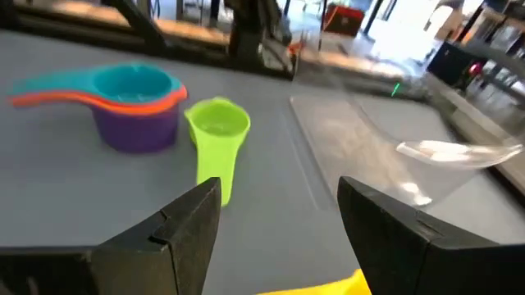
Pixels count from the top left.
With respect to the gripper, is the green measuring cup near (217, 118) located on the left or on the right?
Left
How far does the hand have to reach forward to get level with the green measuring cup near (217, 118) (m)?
0.202 m
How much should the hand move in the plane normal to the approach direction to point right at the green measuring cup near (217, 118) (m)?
0.061 m left; 0.021 m down
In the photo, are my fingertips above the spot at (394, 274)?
Yes
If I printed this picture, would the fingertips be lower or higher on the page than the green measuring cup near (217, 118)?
Lower
